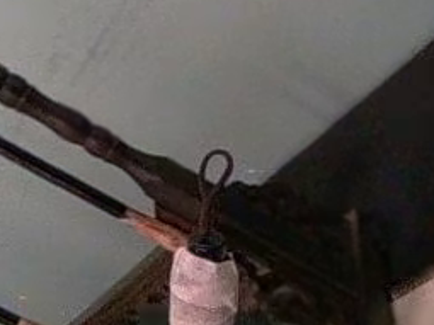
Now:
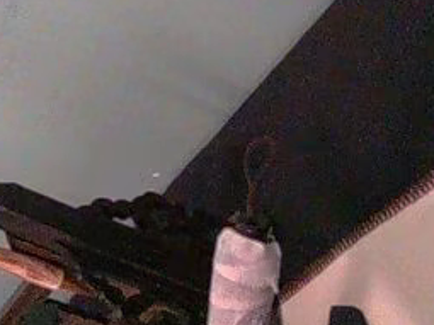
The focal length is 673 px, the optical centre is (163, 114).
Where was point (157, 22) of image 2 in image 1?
[280, 24]
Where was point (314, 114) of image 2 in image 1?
[432, 125]
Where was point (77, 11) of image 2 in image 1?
[205, 6]
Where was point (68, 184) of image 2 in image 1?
hidden
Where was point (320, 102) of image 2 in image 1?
out of view
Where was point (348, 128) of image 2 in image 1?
out of view
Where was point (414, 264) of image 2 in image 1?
out of view
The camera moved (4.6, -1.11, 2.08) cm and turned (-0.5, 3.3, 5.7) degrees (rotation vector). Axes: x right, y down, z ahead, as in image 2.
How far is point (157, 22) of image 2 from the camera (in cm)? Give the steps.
Same point in image 1: (280, 24)
Lens distortion: small
Without the rotation = (280, 24) rotated by (0.5, -3.3, -5.7) degrees = (231, 10)
Shift in x = 231 - 157 = 74 px
Pixels from centre = 231 - 163 = 68 px
Depth = (focal length * move right - pixels from centre * move ahead) / shift = (673 * 4.6 - 68 * 2.08) / 74 = (3095.8 - 141.44) / 74 = 2954.36 / 74 = 39.9 cm
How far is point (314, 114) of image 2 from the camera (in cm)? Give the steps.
Same point in image 1: (432, 125)
Lens distortion: small
Without the rotation = (432, 125) rotated by (0.5, -3.3, -5.7) degrees = (388, 95)
Shift in x = 388 - 314 = 74 px
Pixels from centre = 388 - 163 = 225 px
Depth = (focal length * move right - pixels from centre * move ahead) / shift = (673 * 4.6 - 225 * 2.08) / 74 = (3095.8 - 468) / 74 = 2627.8 / 74 = 35.5 cm
